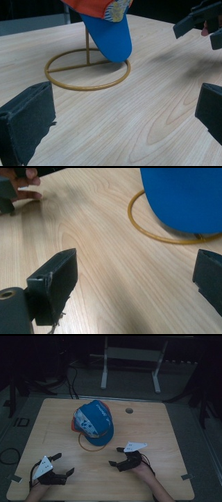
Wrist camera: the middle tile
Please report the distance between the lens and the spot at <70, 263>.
Roughly 84 millimeters from the viewpoint.
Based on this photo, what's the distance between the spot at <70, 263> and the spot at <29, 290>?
Just about 25 millimeters.
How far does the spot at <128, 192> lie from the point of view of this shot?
Its depth is about 290 millimeters.
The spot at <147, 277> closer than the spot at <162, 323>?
no
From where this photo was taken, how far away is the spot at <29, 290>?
That's 65 millimeters.
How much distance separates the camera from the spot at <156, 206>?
Looks like 187 millimeters.
